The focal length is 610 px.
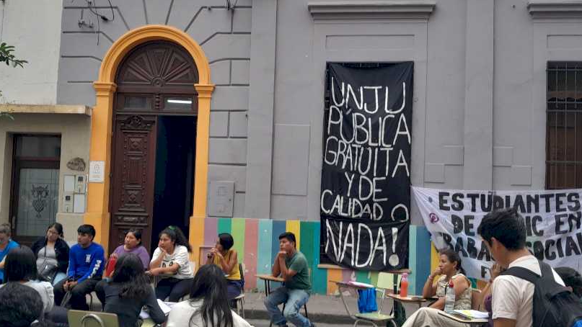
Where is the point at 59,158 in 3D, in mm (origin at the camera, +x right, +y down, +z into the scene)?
(-4502, -92, 11788)

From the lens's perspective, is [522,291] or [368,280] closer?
[522,291]

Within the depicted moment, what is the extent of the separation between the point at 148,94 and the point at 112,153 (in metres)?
1.31

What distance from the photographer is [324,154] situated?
35.7 feet

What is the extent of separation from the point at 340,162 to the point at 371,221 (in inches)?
46.0

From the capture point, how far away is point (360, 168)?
1080 cm

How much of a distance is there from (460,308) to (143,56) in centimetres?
769

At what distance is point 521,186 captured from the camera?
10.4 metres

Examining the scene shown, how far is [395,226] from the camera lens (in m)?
10.6

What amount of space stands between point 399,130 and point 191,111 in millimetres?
3858

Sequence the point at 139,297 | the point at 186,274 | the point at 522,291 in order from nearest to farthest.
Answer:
1. the point at 522,291
2. the point at 139,297
3. the point at 186,274

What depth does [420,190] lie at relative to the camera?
34.5 feet

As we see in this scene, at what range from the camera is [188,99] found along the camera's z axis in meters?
11.6

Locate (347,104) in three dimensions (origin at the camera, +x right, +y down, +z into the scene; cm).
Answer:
(100, -104, 1091)

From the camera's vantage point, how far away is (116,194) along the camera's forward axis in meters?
11.5

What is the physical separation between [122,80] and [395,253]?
19.8 ft

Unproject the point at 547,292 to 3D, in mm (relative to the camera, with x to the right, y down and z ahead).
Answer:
(1241, 623, 2989)

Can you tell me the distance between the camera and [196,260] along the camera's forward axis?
1105cm

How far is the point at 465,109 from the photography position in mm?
10567

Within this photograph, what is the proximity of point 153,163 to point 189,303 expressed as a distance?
7202 millimetres

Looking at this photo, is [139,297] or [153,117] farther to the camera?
[153,117]

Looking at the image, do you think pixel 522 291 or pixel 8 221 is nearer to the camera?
pixel 522 291

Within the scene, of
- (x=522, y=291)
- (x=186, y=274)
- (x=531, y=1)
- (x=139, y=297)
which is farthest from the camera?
(x=531, y=1)
